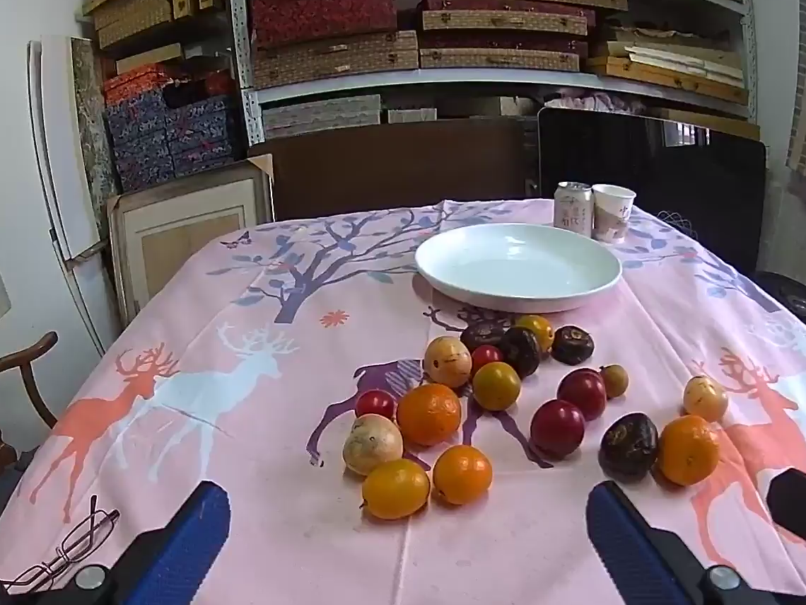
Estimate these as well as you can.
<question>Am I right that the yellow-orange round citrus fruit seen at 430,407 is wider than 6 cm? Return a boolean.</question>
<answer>false</answer>
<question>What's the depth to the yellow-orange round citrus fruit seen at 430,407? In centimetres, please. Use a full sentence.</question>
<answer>The depth of the yellow-orange round citrus fruit seen at 430,407 is 29.7 cm.</answer>
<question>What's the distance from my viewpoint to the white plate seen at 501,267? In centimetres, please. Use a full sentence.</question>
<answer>The estimated depth of the white plate seen at 501,267 from the camera is 55.0 cm.</answer>
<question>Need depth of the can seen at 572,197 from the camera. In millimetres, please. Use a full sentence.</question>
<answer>In this image, the depth of the can seen at 572,197 is roughly 596 mm.</answer>
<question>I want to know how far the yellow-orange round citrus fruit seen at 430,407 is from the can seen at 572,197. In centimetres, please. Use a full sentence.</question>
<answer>The 3D distance between the yellow-orange round citrus fruit seen at 430,407 and the can seen at 572,197 comes to 47.7 cm.</answer>
